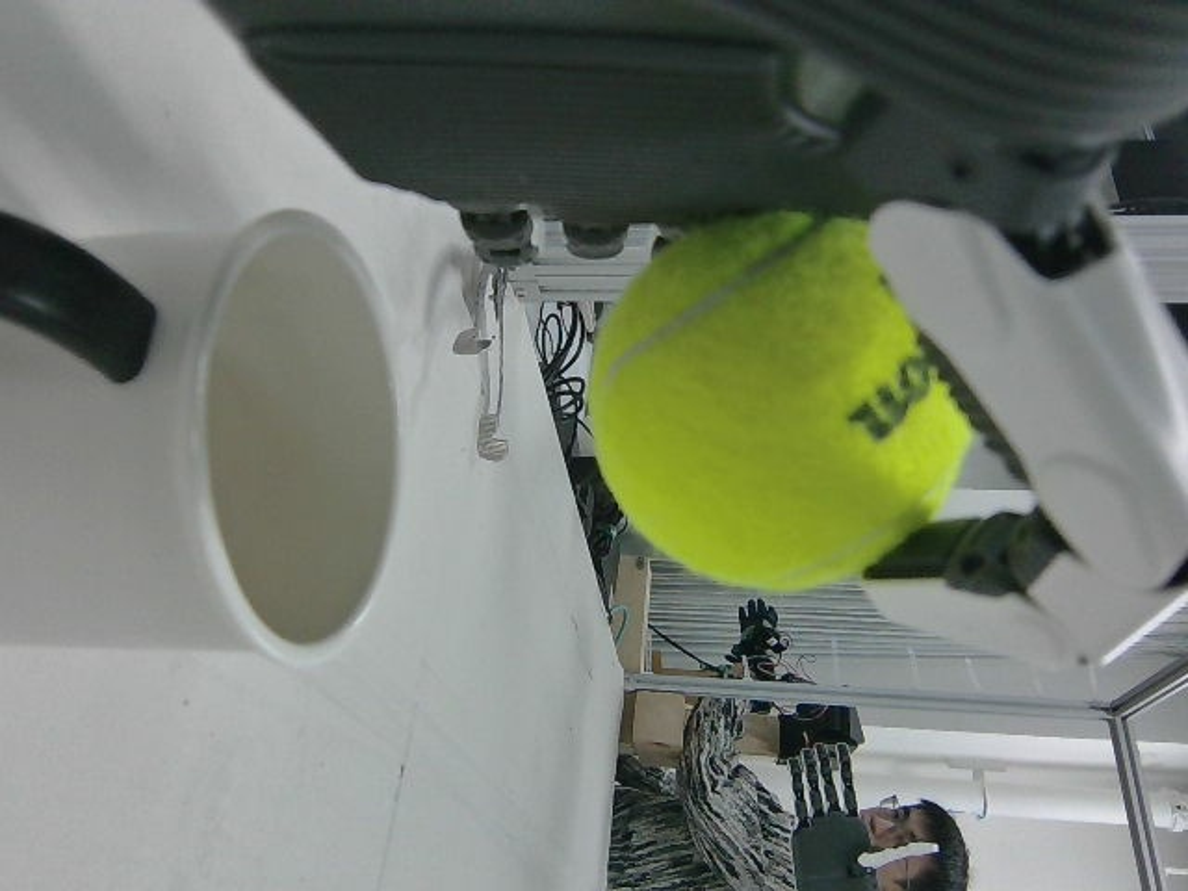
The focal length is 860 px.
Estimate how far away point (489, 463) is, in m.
0.665
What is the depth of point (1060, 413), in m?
0.092
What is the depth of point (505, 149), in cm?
9.4
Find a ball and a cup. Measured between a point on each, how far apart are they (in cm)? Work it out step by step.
Ball: pixel (780, 400), depth ≈ 11.7 cm
Cup: pixel (279, 464), depth ≈ 23.4 cm
Difference in the image plane ≈ 11.2 cm
Depth difference = 23.4 − 11.7 = 11.7 cm
Distance = √(difference in the image plane² + depth difference²) = √(11.2² + 11.7²) = 16.2 cm
